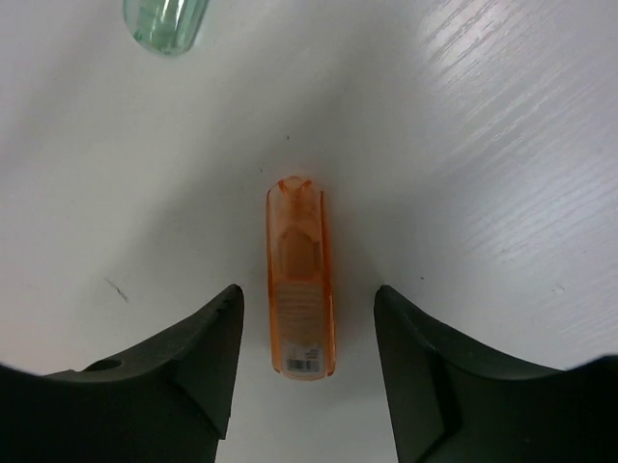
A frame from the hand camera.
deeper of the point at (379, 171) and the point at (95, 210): point at (95, 210)
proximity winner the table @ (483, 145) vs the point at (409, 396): point at (409, 396)
